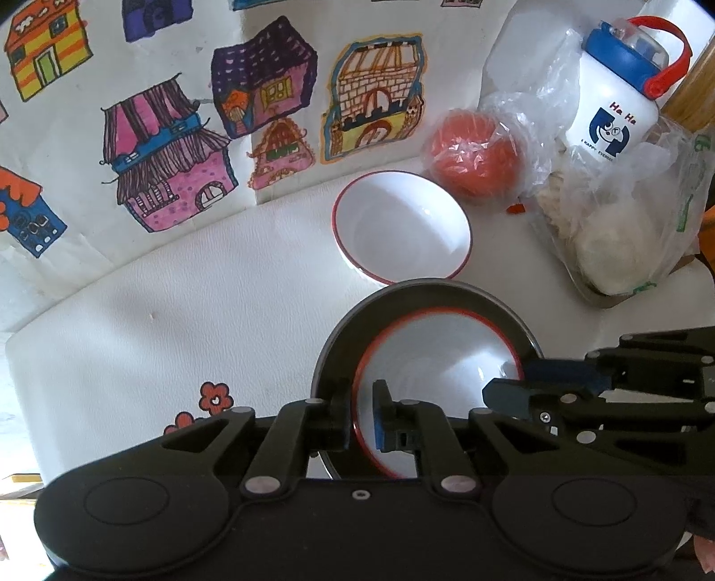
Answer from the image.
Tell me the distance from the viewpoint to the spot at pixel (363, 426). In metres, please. 0.144 metres
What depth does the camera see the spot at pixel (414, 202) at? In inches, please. 8.8 inches
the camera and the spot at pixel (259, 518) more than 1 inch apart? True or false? true
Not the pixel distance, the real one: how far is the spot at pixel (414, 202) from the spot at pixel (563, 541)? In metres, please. 0.218 metres
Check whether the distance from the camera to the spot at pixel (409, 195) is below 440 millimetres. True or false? true
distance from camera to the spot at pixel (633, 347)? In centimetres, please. 12.6 centimetres
